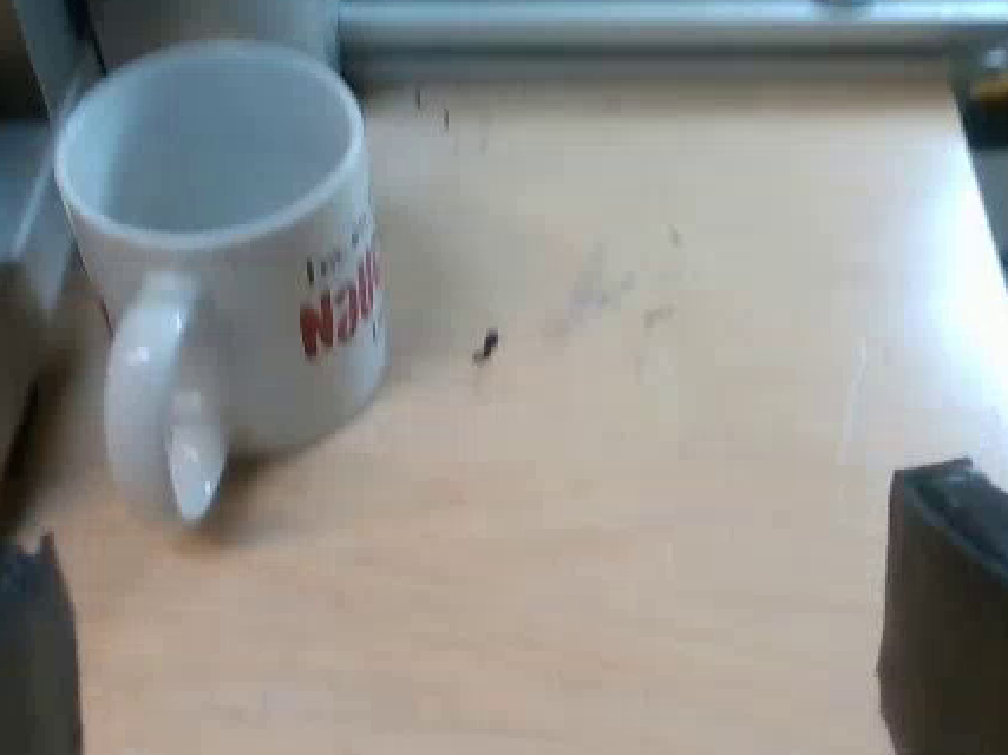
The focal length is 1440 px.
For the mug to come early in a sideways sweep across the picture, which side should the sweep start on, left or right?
left
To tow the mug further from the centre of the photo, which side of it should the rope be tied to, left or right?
left
